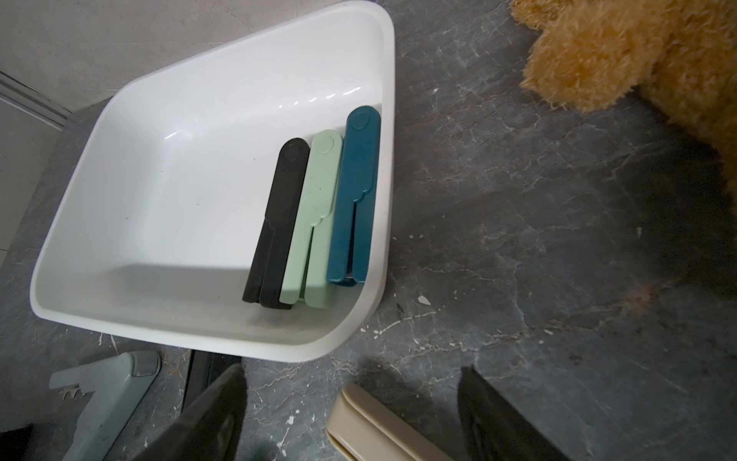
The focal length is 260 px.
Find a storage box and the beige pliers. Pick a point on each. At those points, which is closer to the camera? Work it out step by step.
Storage box: at (79, 224), depth ≈ 27.1 cm
Beige pliers: at (370, 427), depth ≈ 15.0 cm
Compare the depths: 15.0 < 27.1
Closer to the camera: beige pliers
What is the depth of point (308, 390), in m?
0.199
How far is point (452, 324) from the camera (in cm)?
17.8
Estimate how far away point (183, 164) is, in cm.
32.6
